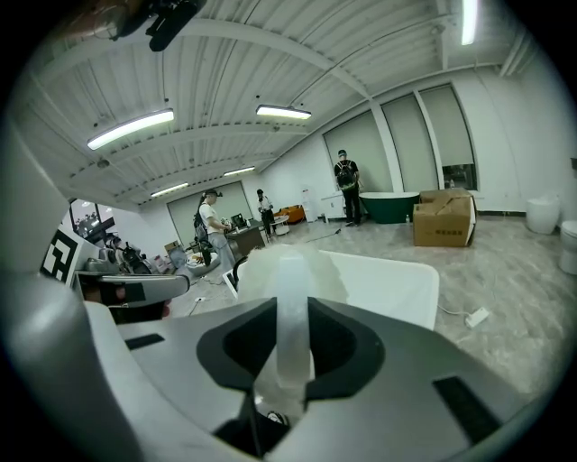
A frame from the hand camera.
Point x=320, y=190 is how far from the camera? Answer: roughly 4151 millimeters
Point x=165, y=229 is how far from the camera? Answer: roughly 4191 millimeters
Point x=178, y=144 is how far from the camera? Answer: roughly 1997 millimeters
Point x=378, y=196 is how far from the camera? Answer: roughly 2613 millimeters
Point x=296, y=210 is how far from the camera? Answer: roughly 4936 millimeters
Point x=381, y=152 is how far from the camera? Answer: roughly 2458 millimeters
